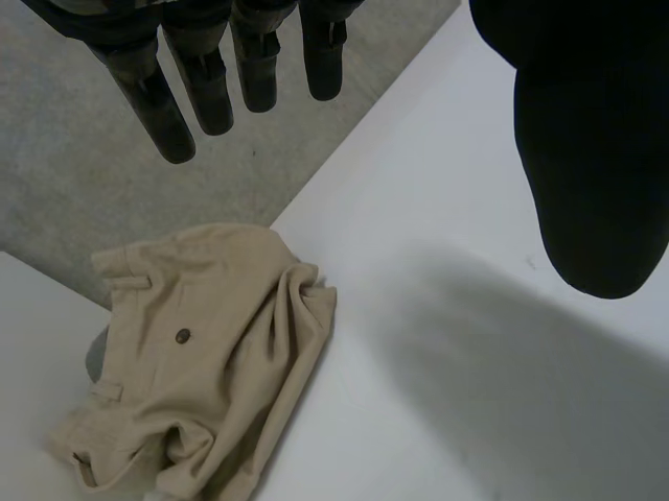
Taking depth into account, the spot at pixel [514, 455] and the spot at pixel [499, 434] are 0.012 m apart.
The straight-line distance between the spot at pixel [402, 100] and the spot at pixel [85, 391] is 0.577 m.
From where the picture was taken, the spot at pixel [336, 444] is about 0.262 m away.
